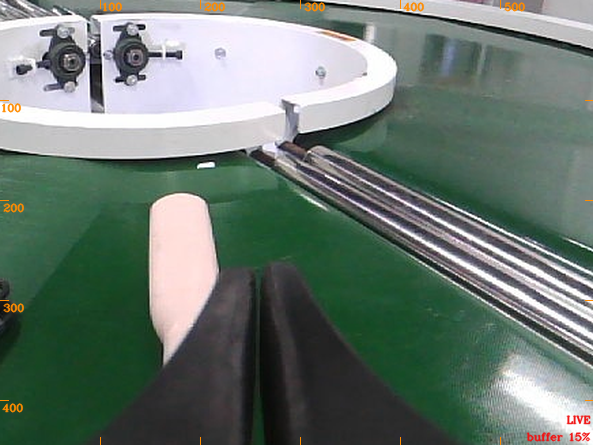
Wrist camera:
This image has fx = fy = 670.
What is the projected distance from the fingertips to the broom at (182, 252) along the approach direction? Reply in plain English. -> Roughly 23.0 centimetres ahead of the tips.
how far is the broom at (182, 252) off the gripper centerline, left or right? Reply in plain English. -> About 3.9 centimetres left, I think.
